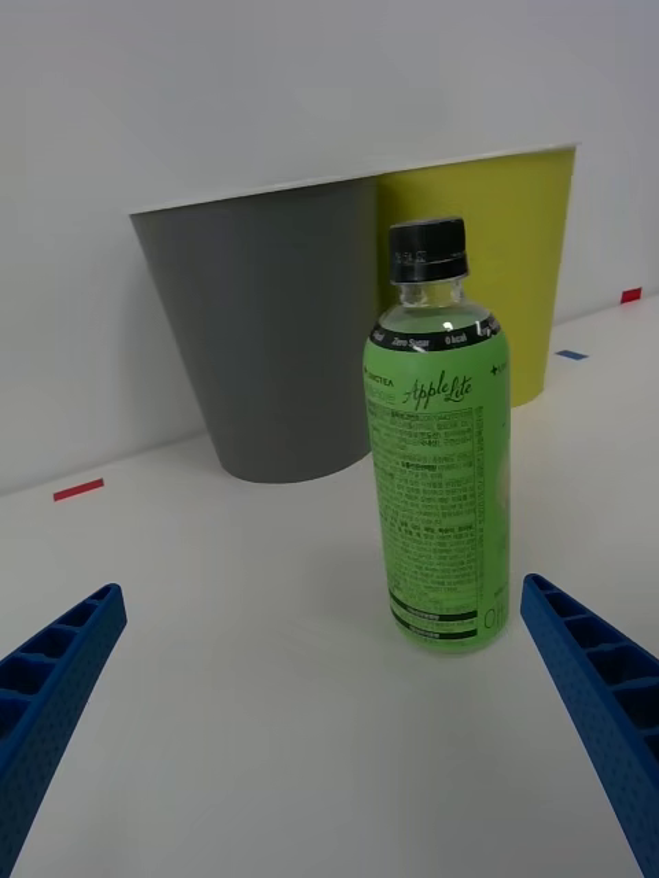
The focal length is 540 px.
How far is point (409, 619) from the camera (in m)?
0.275
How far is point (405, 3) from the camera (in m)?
0.537
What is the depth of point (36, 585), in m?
0.382
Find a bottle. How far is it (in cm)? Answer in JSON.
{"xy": [437, 506], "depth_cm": 23.4}
